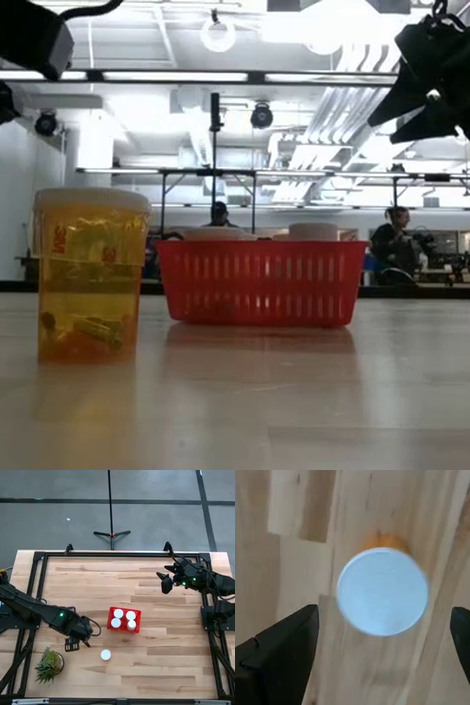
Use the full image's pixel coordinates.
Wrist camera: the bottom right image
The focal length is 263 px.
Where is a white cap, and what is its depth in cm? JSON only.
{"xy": [382, 591], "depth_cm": 13.0}
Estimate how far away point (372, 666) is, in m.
0.218
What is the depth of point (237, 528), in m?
0.192
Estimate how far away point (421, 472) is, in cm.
17.2
